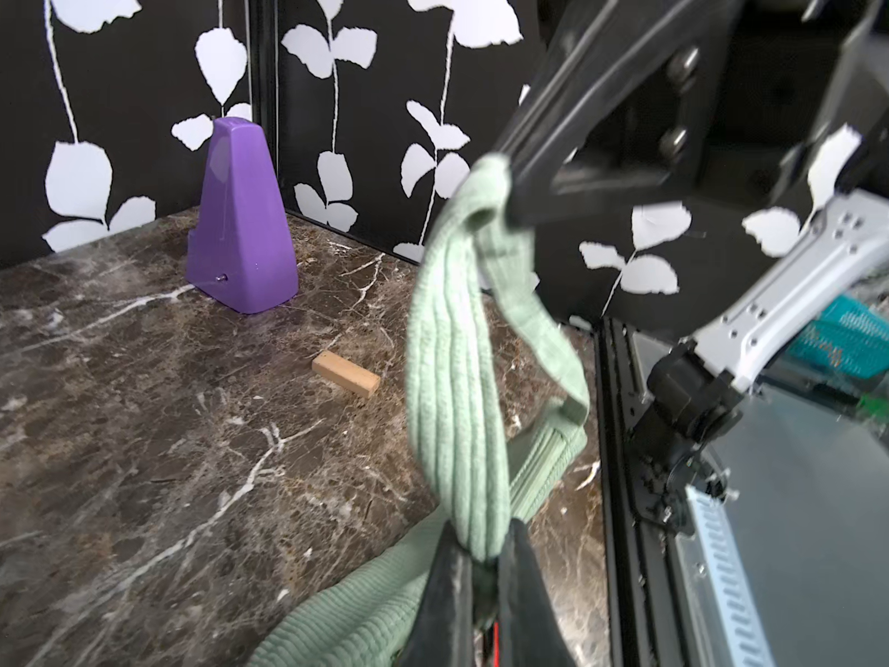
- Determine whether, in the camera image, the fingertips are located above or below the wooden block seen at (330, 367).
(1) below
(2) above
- 1
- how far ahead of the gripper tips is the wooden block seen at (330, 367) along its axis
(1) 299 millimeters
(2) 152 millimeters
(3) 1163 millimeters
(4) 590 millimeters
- 1
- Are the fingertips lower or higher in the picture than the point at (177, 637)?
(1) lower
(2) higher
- 2
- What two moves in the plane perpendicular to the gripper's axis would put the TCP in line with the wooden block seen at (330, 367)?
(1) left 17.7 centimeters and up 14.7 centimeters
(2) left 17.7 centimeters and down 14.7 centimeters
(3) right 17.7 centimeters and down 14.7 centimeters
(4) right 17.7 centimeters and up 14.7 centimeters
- 2
